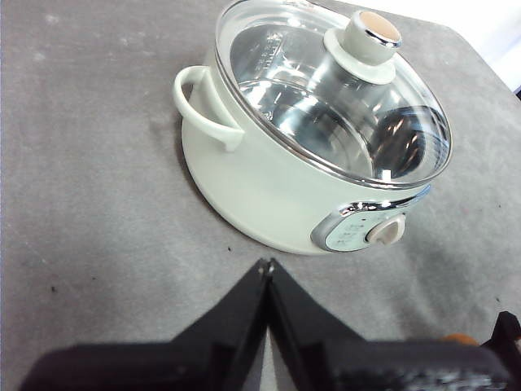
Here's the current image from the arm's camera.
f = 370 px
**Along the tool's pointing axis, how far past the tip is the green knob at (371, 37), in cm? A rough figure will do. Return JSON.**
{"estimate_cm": 20}

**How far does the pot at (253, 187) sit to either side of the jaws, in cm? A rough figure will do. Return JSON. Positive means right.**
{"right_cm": -1}

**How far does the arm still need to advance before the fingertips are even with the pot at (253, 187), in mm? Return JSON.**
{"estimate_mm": 171}

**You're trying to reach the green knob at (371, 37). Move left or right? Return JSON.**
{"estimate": "right"}

